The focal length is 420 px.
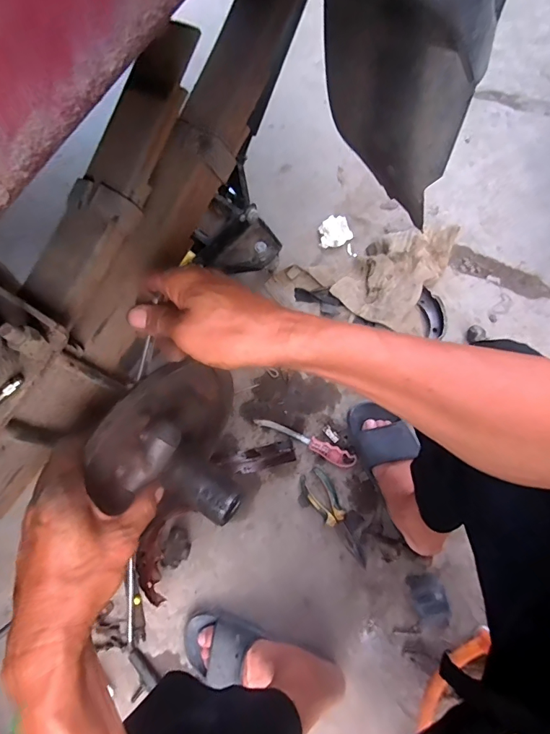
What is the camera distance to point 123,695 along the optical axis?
0.751m

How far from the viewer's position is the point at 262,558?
0.779 metres

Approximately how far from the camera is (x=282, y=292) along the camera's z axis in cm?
94.0

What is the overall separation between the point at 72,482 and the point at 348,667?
0.658m

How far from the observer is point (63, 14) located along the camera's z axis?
0.222ft

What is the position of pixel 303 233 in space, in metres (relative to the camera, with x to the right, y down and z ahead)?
(0.066, -0.310, 0.986)

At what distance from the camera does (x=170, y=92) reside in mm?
336

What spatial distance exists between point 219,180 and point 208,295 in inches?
7.20

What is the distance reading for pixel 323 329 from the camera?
29.1 cm

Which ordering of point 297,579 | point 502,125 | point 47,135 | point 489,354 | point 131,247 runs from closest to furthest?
1. point 47,135
2. point 489,354
3. point 131,247
4. point 297,579
5. point 502,125

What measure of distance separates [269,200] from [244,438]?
0.570 meters

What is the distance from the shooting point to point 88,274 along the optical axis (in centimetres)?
34.5

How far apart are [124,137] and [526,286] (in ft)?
2.878

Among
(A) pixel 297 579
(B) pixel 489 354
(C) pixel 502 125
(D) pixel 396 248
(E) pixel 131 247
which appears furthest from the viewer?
(C) pixel 502 125

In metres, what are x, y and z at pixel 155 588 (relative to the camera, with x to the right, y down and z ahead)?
(-0.216, 0.399, 0.763)

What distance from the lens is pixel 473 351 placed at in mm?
295

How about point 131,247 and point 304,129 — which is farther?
point 304,129

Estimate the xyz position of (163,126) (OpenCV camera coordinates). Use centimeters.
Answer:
(-9.0, -19.3, 34.1)

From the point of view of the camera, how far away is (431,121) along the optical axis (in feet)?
1.315

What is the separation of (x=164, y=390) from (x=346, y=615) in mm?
595

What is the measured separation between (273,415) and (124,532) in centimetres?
54.7

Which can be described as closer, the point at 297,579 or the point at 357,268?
the point at 297,579

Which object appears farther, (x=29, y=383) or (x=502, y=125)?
(x=502, y=125)
